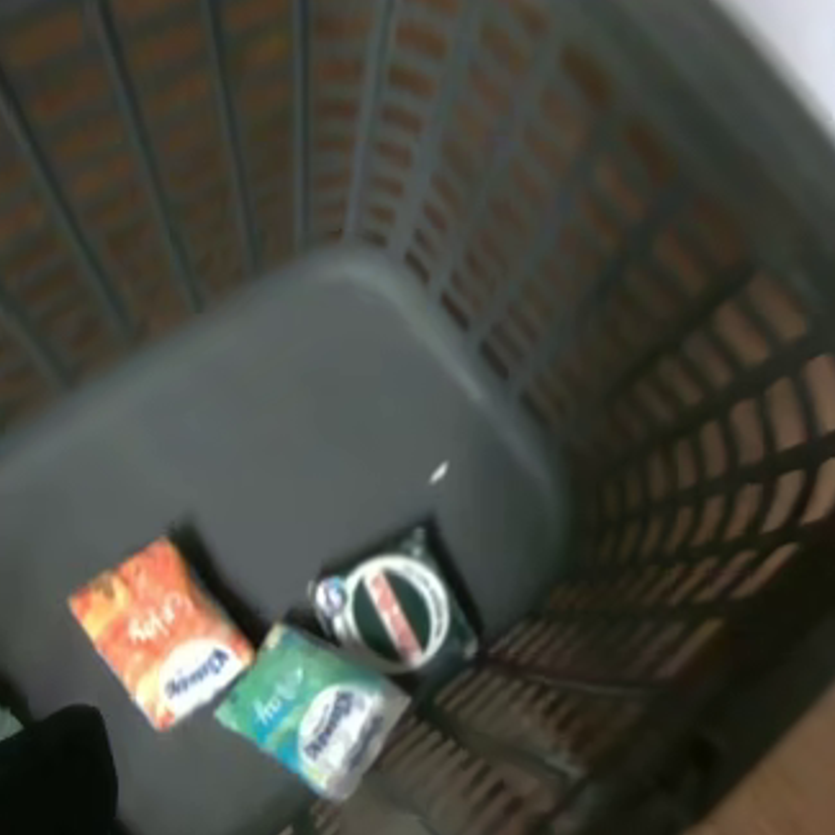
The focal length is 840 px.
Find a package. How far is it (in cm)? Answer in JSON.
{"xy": [175, 651], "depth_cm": 37.2}
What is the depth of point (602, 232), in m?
0.330
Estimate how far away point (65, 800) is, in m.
0.088
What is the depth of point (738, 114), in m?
0.255
